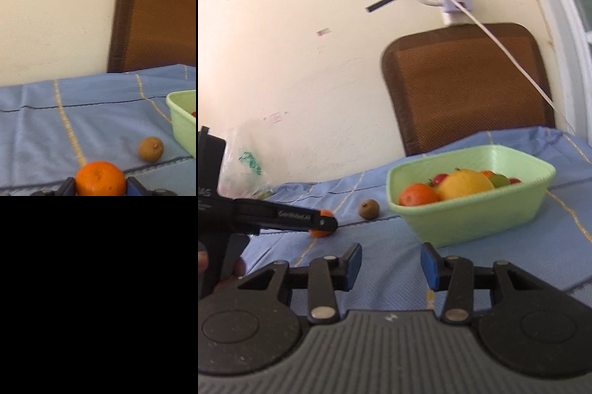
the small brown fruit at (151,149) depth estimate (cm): 19.3
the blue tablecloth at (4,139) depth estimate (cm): 22.0
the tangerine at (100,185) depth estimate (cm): 12.8
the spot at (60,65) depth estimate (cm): 39.7
